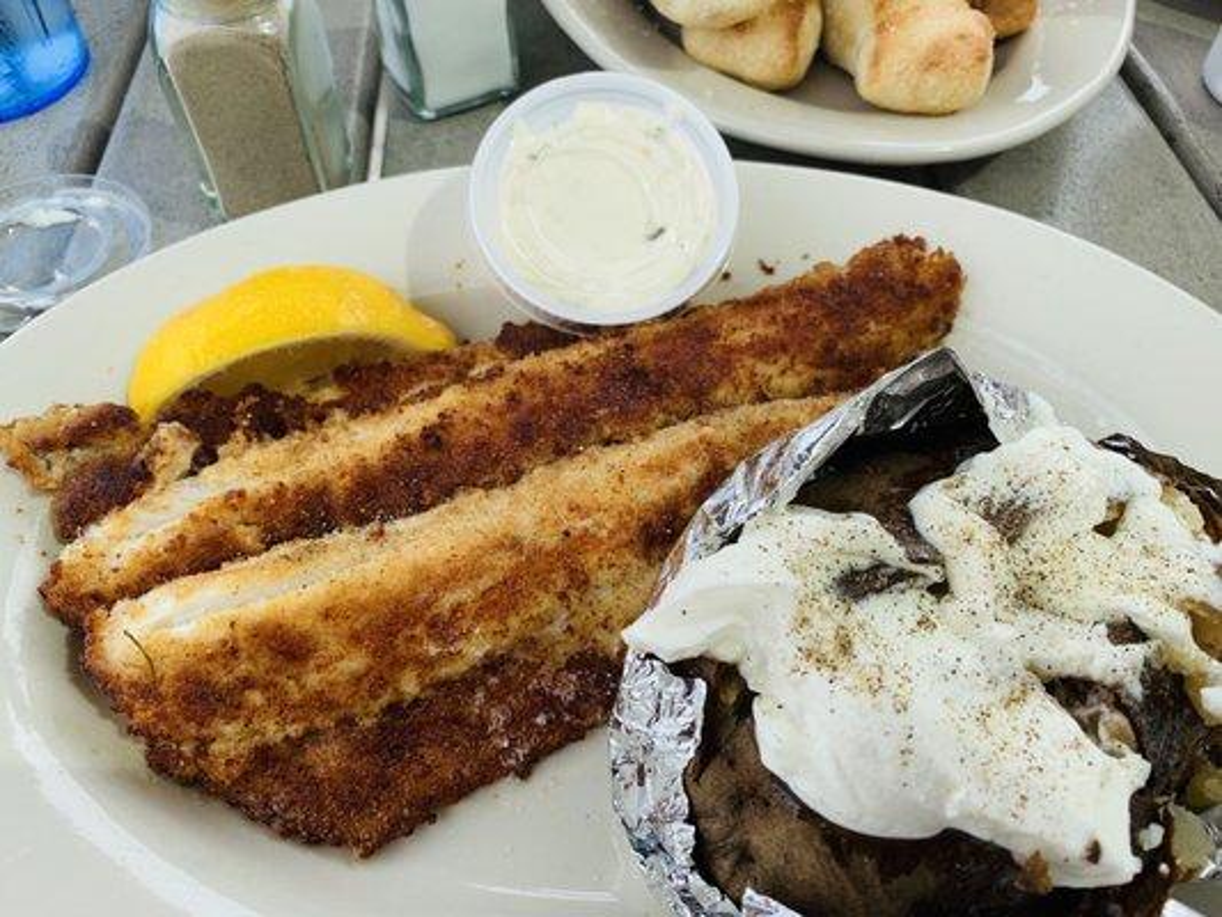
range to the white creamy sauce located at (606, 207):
42.7 cm
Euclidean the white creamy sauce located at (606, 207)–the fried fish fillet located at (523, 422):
5.9 cm
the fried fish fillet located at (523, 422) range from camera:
40.6 cm
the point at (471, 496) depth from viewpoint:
39.6 cm
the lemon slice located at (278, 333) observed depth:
40.7 cm
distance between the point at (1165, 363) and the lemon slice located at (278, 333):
21.0 cm
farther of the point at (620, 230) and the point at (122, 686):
The point at (620, 230)
